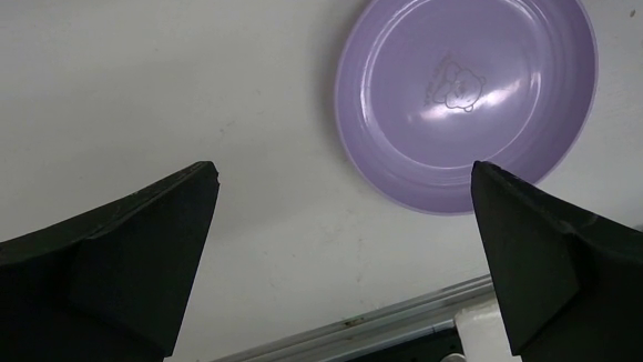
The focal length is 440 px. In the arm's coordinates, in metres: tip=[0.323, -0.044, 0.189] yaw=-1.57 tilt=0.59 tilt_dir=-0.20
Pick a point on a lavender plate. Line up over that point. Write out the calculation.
Lavender plate: pixel (466, 79)
Going straight down, the gripper lands at: (317, 73)
Error right in the image ≈ 0.112 m
Error up in the image ≈ -0.008 m
Image right, in the arm's axes = (cos(yaw), sin(yaw)) = (cos(-1.57), sin(-1.57)) = (0.001, -1.000)
Image up, in the arm's axes = (-sin(yaw), cos(yaw)) = (1.000, 0.001)
Move = error right × image right + error up × image up = 0.112 × (0.001, -1.000) + (-0.008) × (1.000, 0.001) = (-0.008, -0.112) m
Target = tip + move = (0.323, -0.044) + (-0.008, -0.112) = (0.315, -0.156) m
Distance to move = √((-0.008)² + (-0.112)²) = 0.112 m
Already lined up (within 0.02 m)? 0.112 ≥ 0.02, so no
